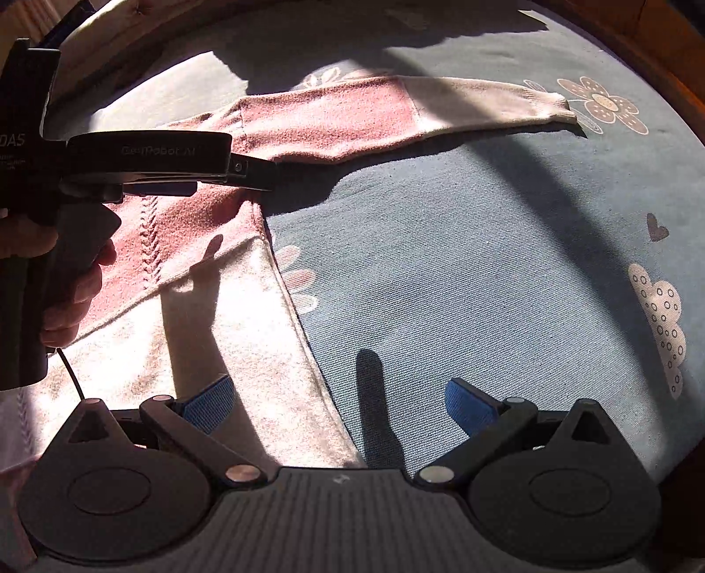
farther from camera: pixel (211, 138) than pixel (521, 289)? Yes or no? no
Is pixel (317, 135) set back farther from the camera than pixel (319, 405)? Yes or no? yes
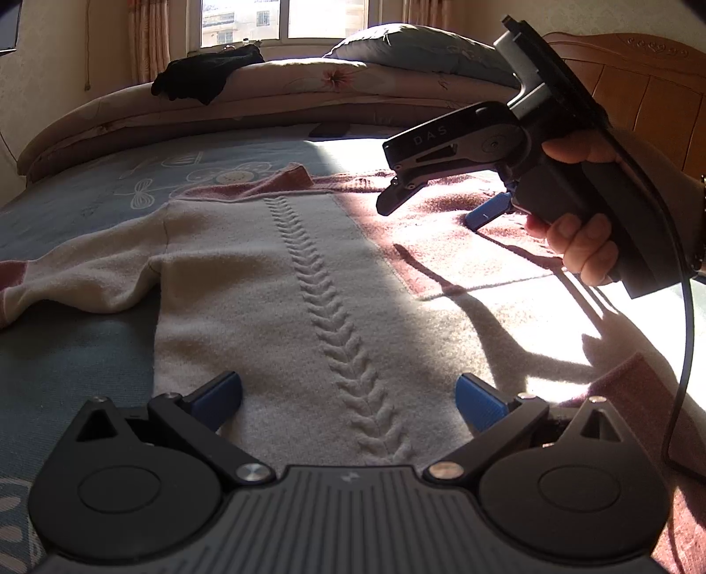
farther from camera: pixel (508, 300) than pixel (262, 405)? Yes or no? yes
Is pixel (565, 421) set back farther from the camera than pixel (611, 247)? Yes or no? no
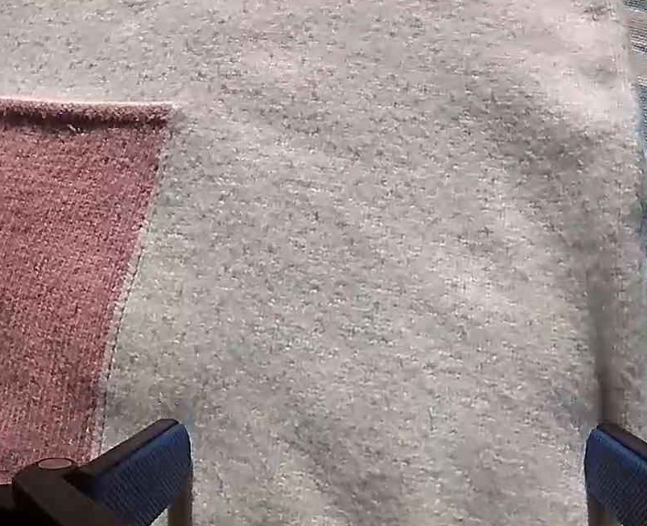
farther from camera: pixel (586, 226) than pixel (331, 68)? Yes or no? no
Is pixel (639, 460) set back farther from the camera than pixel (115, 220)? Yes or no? no
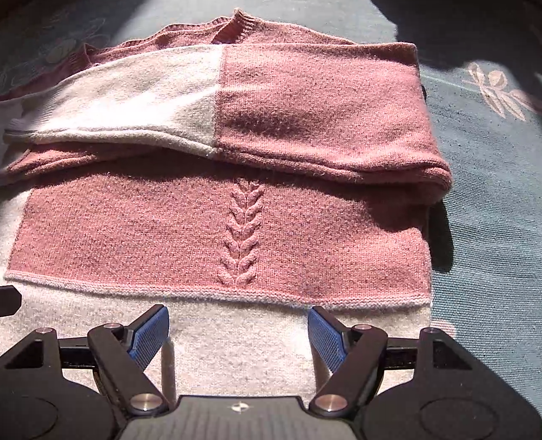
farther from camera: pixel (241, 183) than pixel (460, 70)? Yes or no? no
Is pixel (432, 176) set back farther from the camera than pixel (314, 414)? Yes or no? yes
